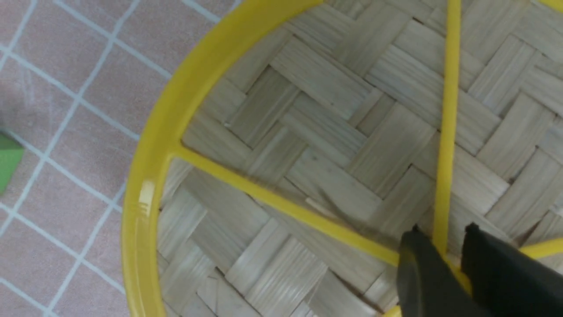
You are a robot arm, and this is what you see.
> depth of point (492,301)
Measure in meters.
0.091 meters.
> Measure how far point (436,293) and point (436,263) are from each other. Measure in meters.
0.011 meters.
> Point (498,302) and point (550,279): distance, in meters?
0.014 meters.
